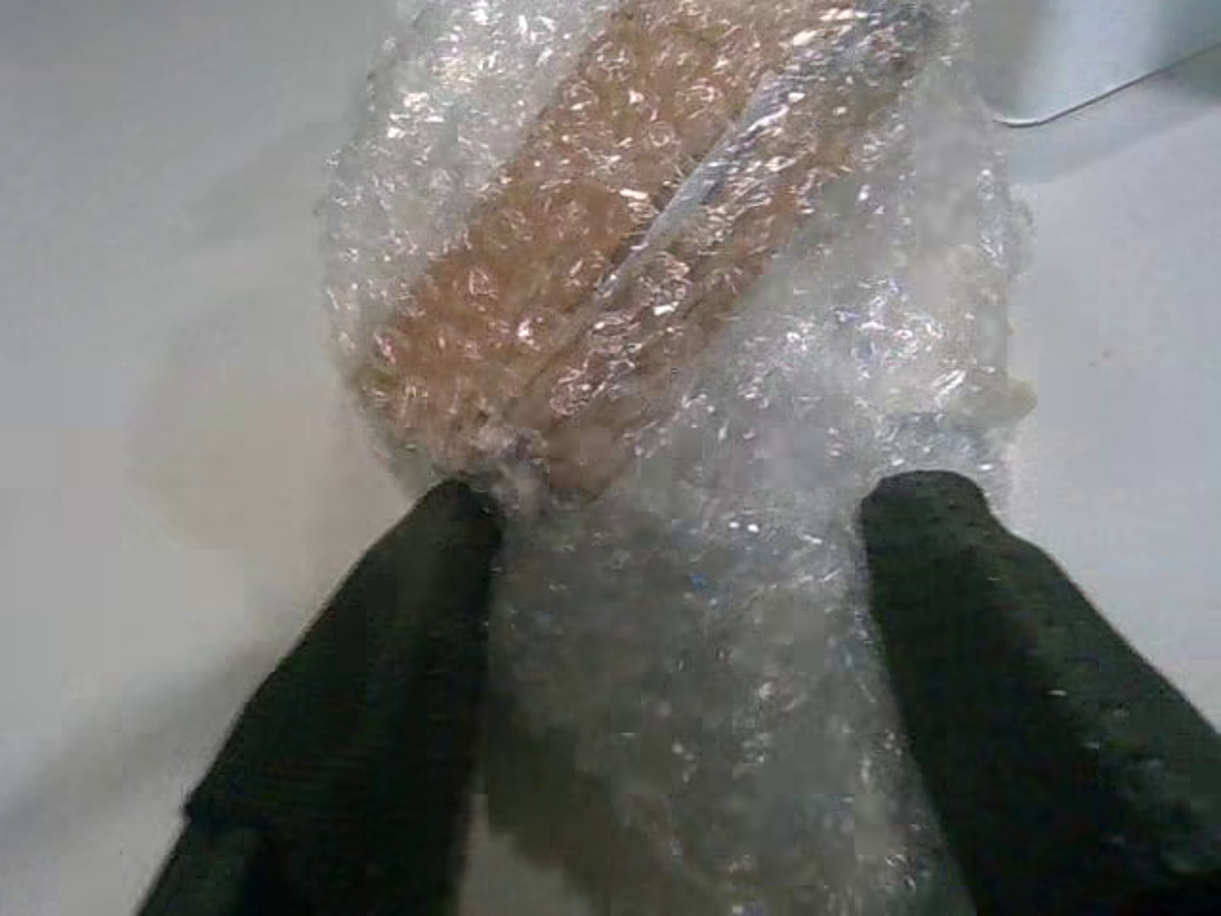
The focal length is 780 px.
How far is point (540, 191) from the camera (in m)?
0.09
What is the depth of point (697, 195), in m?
0.09
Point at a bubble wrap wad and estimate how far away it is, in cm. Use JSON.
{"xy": [672, 258], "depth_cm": 8.5}
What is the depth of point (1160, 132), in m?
0.15
